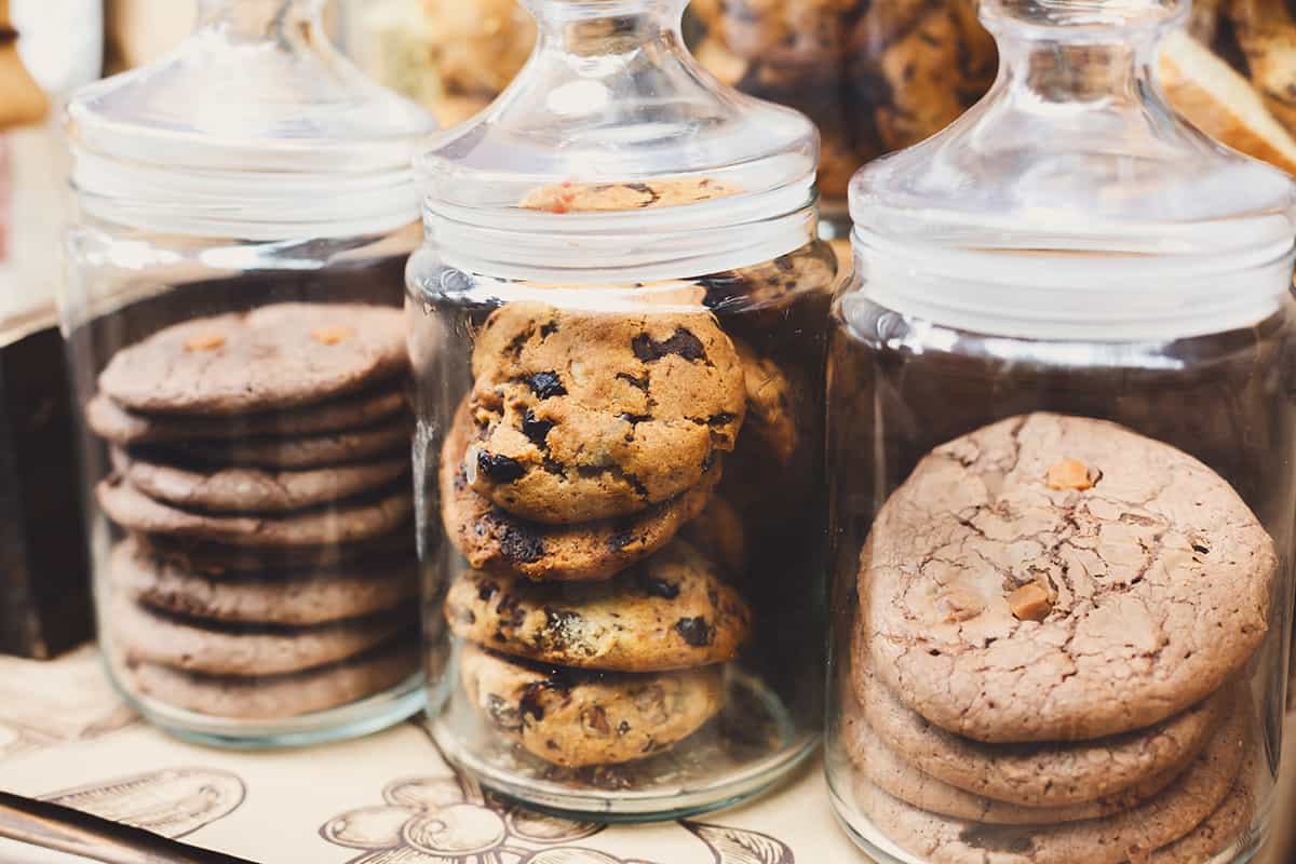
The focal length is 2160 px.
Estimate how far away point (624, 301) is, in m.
0.508
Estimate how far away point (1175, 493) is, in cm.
48.8
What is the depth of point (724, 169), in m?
0.509
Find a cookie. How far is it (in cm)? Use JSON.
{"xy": [1062, 580], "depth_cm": 47.9}
